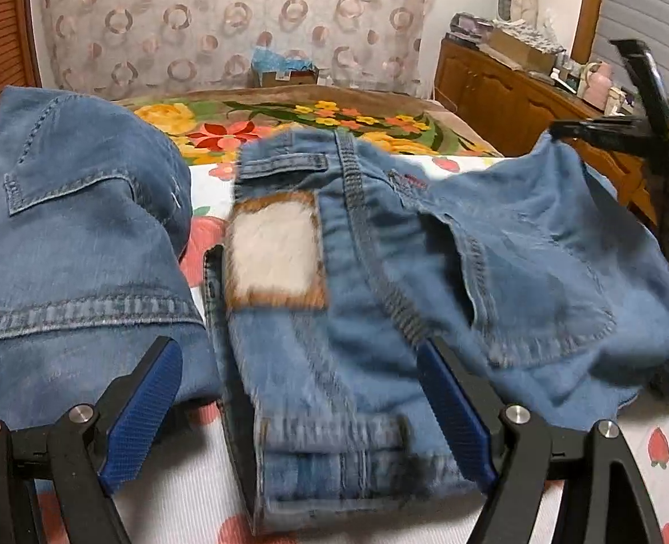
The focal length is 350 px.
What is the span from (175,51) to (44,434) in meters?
2.06

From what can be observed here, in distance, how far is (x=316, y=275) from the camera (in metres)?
0.17

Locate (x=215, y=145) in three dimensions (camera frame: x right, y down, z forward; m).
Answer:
(-0.320, -0.345, 0.886)

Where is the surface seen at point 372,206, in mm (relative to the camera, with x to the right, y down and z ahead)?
(21, -36, 192)

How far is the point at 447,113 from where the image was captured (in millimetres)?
1397

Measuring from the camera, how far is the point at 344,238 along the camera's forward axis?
18.3 cm

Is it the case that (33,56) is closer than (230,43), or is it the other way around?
(33,56)

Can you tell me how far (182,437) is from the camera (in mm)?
141

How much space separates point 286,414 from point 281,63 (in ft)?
6.44

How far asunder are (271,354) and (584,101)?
6.281 ft

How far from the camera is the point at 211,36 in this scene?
1.53m

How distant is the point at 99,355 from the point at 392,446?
4.04 inches

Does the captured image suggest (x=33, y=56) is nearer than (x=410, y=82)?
Yes

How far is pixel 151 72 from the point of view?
1.55m

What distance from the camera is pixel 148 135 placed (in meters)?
0.20

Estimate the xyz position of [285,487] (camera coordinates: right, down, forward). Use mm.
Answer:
(-14, 70, 99)

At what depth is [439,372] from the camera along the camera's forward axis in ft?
0.31

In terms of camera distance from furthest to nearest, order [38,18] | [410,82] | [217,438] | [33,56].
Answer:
[410,82] > [38,18] > [33,56] > [217,438]

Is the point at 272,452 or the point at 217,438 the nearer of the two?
the point at 272,452

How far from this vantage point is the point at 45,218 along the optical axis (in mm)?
120

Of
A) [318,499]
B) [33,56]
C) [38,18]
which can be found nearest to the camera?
[318,499]

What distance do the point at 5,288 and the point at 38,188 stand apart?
0.262 feet

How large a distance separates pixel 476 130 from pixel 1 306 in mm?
2103
